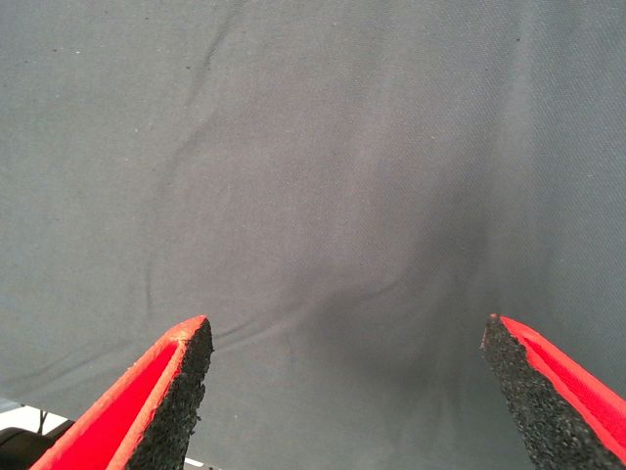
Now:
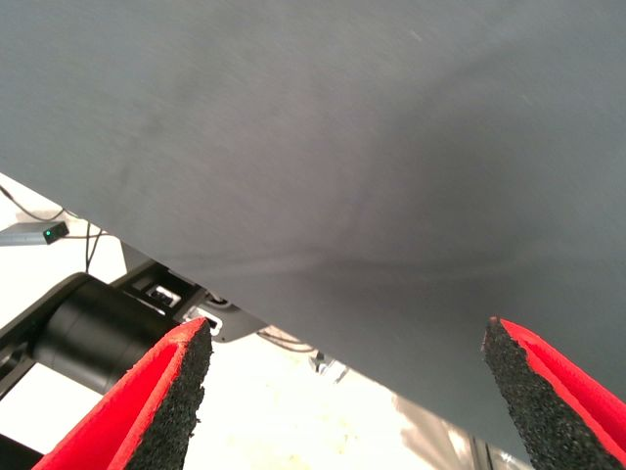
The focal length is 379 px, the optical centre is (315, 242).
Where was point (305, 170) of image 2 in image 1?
[95, 267]
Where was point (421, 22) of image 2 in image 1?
[140, 117]
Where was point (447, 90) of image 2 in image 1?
[183, 165]
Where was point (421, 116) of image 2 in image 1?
[170, 192]
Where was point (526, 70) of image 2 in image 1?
[239, 132]
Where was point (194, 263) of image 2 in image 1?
[26, 386]
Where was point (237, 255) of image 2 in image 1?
[62, 365]
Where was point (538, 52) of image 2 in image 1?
[241, 115]
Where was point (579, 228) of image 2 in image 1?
[354, 257]
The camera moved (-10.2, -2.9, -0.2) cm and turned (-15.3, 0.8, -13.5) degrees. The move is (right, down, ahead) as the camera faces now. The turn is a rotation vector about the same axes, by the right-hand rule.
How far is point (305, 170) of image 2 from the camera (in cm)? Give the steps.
In image 1: (95, 267)
Lens distortion: small
Without the rotation = (95, 267) rotated by (15.3, -0.8, 13.5) degrees = (92, 110)
Parallax in x = 92 − 305 = -213 px
Pixels from centre = 92 − 315 = -223 px
Depth = (focal length × move right − pixels from centre × move ahead) / parallax = (379 × (-10.2) − (-223) × (-0.2)) / (-213) = (-3865.8 − 44.6) / (-213) = -3910.4 / (-213) = 18.4 cm
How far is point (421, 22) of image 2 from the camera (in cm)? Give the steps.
In image 1: (140, 117)
Lens distortion: small
Without the rotation = (140, 117) rotated by (15.3, -0.8, 13.5) degrees = (158, -57)
Parallax in x = 158 − 421 = -263 px
Pixels from centre = 158 − 315 = -157 px
Depth = (focal length × move right − pixels from centre × move ahead) / parallax = (379 × (-10.2) − (-157) × (-0.2)) / (-263) = (-3865.8 − 31.4) / (-263) = -3897.2 / (-263) = 14.8 cm
